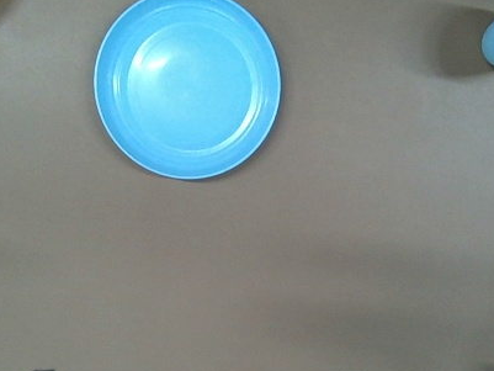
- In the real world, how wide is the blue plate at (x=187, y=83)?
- About 19.9 cm.
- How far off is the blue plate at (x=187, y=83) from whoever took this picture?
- About 52.5 cm.
